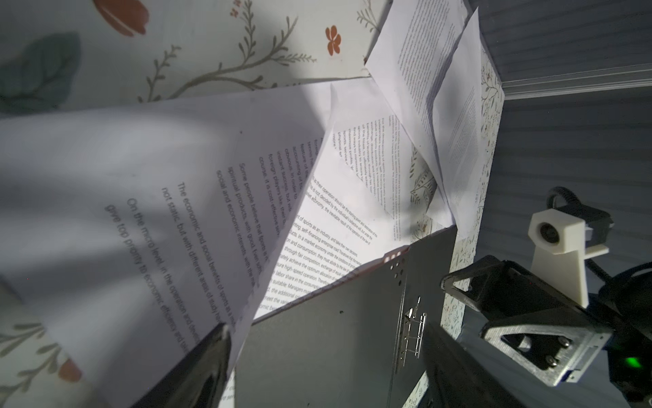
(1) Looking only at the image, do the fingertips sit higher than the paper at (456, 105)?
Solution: No.
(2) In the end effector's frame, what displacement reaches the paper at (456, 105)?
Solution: Right 21.1 centimeters; up 5.6 centimeters; forward 32.7 centimeters.
